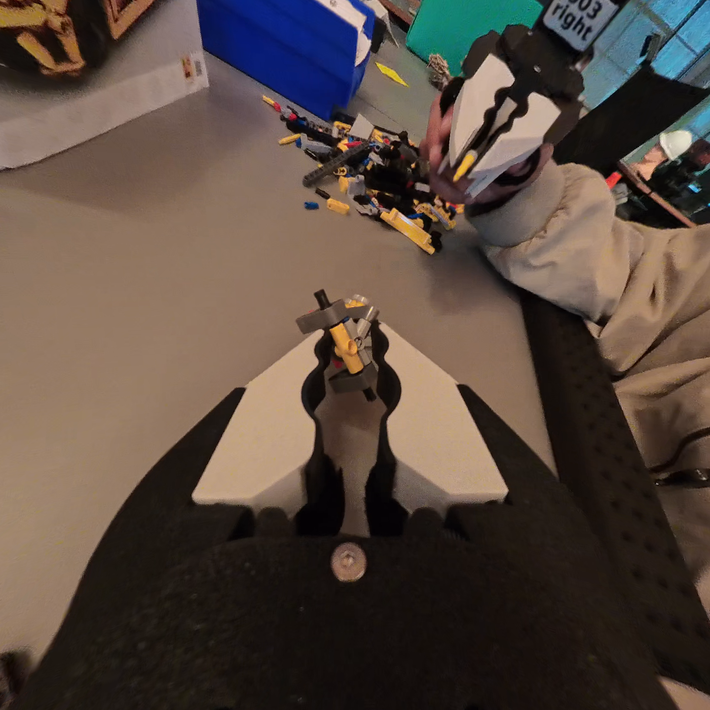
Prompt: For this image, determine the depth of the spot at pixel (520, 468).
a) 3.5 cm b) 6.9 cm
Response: b

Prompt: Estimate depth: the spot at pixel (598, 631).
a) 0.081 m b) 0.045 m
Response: b

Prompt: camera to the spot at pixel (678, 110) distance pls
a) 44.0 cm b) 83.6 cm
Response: b

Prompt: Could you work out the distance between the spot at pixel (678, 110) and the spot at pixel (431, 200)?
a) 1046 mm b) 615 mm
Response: a

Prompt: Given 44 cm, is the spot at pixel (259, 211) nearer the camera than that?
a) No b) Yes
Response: b

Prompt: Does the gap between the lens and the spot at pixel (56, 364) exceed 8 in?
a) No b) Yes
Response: a

